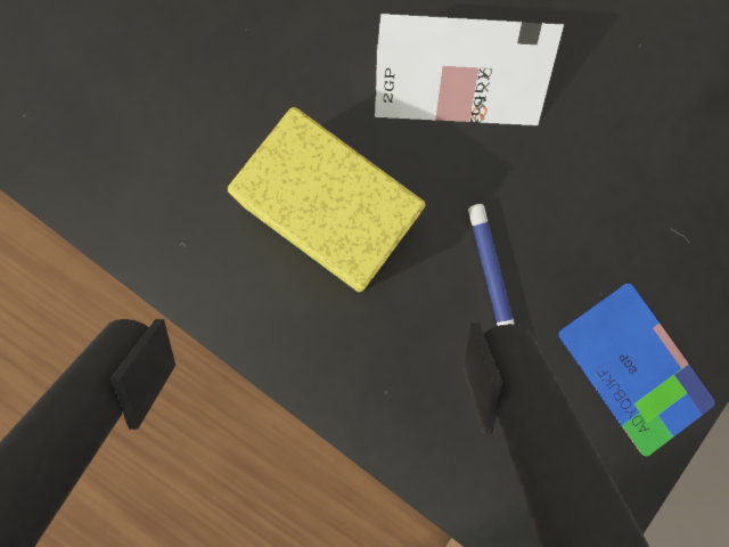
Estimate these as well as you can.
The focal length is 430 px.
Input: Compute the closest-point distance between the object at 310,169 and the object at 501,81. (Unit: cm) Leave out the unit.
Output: 3.6
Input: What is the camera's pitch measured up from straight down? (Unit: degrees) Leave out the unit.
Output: 5
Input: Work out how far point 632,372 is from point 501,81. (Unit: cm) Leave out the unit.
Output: 18.5
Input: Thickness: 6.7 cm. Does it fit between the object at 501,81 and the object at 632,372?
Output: Yes.
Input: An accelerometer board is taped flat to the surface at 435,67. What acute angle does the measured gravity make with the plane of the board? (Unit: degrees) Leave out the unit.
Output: 53
